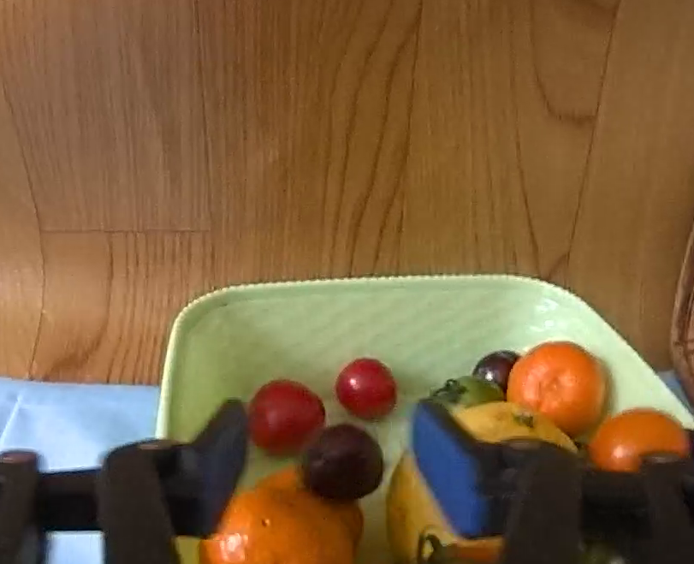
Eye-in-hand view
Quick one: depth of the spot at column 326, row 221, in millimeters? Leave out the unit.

298

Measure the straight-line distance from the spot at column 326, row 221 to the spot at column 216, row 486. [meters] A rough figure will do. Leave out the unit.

0.20

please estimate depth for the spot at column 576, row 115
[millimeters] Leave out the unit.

274

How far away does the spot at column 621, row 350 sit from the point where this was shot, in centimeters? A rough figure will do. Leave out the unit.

23

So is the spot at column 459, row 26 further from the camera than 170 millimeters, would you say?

Yep

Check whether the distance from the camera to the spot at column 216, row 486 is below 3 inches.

Nope

